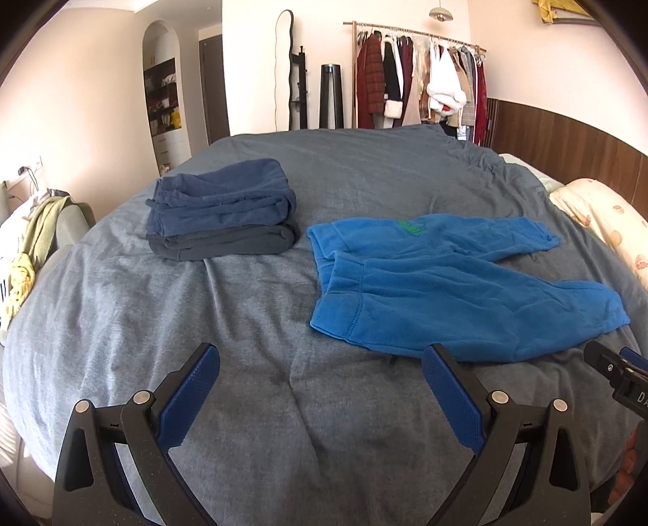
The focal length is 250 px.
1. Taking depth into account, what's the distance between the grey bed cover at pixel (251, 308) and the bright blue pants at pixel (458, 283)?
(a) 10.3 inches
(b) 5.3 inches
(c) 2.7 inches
(a)
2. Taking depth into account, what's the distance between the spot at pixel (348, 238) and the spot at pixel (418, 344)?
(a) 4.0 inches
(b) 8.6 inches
(b)
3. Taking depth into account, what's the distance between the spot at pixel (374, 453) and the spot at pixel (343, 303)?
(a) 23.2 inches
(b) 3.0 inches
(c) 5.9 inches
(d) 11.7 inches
(c)
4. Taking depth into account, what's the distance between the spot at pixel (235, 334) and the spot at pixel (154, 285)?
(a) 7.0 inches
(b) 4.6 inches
(a)
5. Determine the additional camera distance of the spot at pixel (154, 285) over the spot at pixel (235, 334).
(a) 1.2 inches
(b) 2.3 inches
(b)
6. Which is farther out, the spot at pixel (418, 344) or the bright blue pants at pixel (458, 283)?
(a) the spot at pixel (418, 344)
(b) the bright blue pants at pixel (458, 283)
(b)
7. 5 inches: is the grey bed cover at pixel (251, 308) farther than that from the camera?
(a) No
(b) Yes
(b)
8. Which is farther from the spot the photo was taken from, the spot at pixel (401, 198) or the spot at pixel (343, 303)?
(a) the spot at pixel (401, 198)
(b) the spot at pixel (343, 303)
(a)
